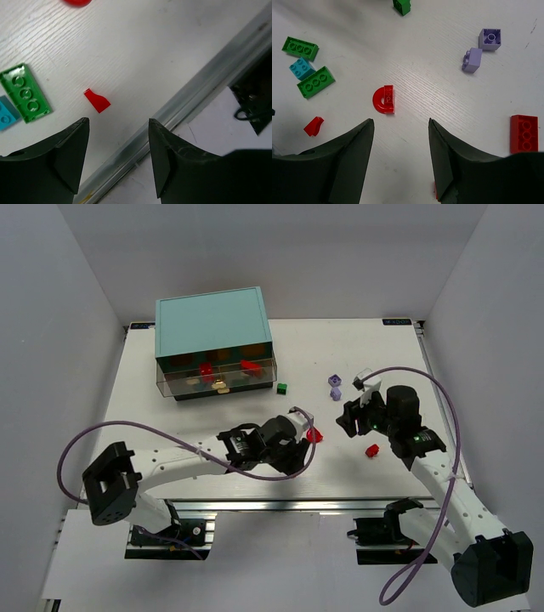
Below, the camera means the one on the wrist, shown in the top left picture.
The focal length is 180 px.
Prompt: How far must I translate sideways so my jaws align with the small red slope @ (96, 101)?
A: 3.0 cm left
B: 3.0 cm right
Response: A

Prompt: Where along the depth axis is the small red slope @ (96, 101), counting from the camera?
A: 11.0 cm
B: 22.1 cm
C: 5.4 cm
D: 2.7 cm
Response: B

